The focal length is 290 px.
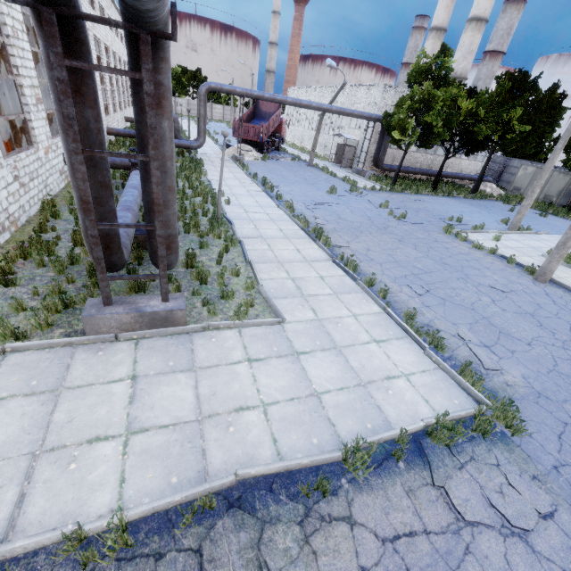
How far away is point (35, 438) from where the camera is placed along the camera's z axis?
12.5 feet

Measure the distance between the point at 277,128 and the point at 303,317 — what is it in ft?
111

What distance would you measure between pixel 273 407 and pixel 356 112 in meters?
27.2

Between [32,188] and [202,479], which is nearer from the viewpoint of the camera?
[202,479]

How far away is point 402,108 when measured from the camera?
22.9 m

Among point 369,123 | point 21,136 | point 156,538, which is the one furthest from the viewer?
point 369,123

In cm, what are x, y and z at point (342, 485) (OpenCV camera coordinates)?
(77, 272, 387)

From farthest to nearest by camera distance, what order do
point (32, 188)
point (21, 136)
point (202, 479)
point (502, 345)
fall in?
point (21, 136), point (32, 188), point (502, 345), point (202, 479)

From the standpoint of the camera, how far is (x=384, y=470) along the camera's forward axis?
163 inches

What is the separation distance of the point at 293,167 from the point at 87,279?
23558mm

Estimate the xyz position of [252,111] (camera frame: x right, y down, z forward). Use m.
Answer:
(-3.74, -19.48, 31.89)

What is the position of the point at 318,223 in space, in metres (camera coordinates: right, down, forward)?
(1.52, -2.89, 13.31)

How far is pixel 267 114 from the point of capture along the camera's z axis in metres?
32.6

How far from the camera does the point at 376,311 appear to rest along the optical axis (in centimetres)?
770

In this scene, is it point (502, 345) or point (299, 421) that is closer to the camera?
point (299, 421)

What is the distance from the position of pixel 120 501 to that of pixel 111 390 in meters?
1.72

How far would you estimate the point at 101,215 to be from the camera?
484cm

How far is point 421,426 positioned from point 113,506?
4.47m

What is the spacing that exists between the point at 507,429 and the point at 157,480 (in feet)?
18.7

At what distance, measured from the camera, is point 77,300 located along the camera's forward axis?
604cm

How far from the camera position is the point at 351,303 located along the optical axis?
25.8 ft

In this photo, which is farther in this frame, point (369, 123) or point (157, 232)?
point (369, 123)

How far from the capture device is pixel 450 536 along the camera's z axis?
356cm
